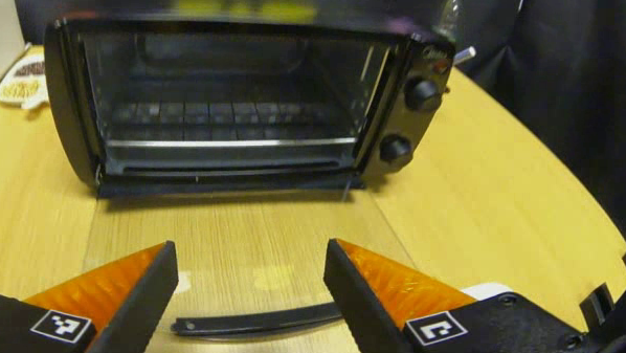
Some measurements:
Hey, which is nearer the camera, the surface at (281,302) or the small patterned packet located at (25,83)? The surface at (281,302).
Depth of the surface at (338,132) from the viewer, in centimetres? It's about 33.2 centimetres away.
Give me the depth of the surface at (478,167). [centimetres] Looks like 43.5 centimetres.
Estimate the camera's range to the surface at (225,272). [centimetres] Estimated at 26.0 centimetres.
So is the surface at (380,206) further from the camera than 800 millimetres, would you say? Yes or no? no
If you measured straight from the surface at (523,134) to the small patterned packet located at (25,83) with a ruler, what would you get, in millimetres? About 827 millimetres, straight-line.
